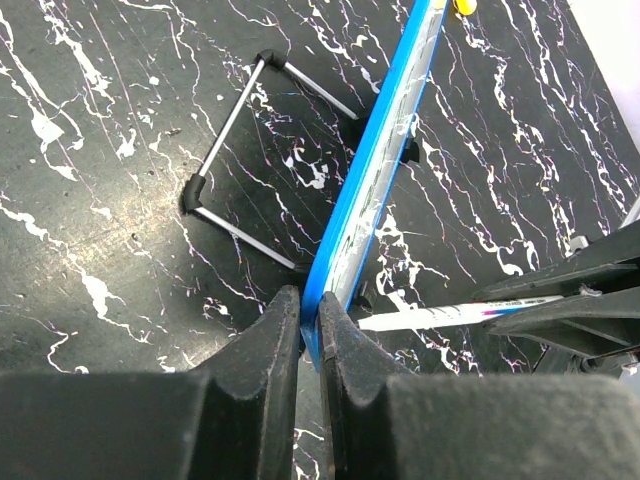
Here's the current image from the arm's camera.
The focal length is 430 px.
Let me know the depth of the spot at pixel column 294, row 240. 13.8 in.
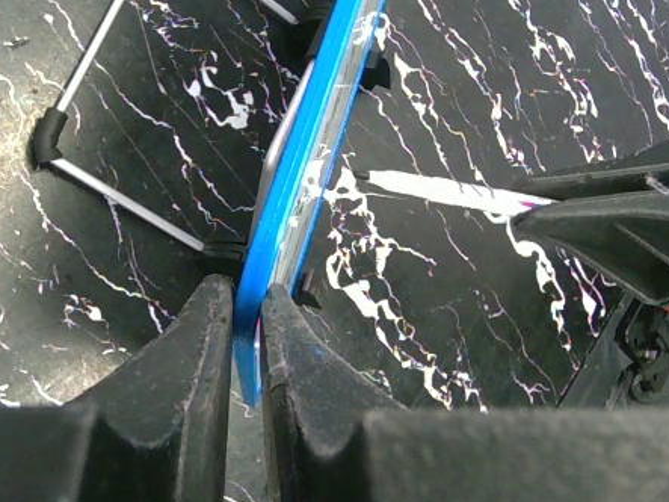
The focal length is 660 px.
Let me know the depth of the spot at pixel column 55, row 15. 11.8 in.
